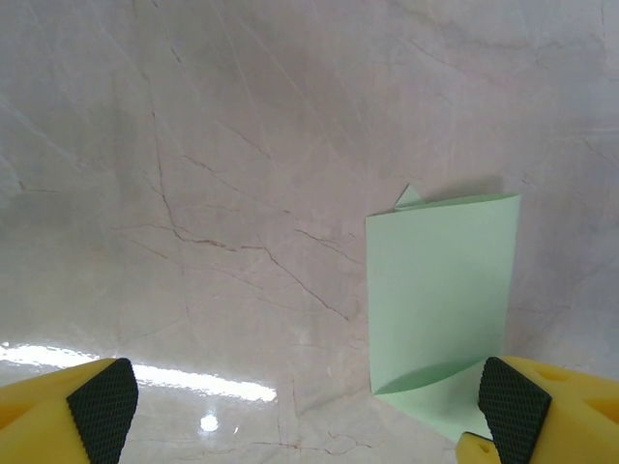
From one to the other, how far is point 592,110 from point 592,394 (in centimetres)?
25.4

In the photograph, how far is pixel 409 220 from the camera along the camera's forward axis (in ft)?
0.623

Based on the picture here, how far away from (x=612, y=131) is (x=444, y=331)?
19.5 centimetres

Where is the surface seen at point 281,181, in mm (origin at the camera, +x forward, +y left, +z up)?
(152, 9, 21)

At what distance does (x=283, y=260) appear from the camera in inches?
6.28

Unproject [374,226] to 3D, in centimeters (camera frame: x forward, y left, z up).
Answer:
(18.0, -3.3, 0.3)

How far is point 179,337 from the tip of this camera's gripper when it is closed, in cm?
7.1

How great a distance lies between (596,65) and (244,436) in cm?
30.1

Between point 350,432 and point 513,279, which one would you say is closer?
point 350,432

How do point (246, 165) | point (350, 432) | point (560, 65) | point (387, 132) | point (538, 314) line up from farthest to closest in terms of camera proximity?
1. point (538, 314)
2. point (560, 65)
3. point (350, 432)
4. point (387, 132)
5. point (246, 165)

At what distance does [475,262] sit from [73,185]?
204 millimetres

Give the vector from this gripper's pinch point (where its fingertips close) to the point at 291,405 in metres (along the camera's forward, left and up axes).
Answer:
(0.085, 0.007, -0.046)

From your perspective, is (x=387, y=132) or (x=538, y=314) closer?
(x=387, y=132)

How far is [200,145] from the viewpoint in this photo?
134mm

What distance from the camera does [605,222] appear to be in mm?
292

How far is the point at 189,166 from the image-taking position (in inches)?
5.25

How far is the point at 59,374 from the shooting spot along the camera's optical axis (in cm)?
8.0

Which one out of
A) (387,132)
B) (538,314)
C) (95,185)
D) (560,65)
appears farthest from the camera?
(538,314)

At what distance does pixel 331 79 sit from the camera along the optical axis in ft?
0.503

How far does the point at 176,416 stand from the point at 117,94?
121 millimetres

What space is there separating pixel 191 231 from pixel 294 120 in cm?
5.9

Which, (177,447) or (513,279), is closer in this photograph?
(177,447)

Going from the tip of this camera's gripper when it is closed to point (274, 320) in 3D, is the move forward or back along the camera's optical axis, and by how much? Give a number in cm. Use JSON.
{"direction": "forward", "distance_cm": 7.0}

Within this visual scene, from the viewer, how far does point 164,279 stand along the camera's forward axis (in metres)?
0.137

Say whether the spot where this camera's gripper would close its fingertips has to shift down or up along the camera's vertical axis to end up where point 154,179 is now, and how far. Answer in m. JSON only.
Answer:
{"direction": "up", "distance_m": 0.054}

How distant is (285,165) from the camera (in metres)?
0.151

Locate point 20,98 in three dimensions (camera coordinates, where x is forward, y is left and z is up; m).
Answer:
(0.107, 0.081, 0.039)
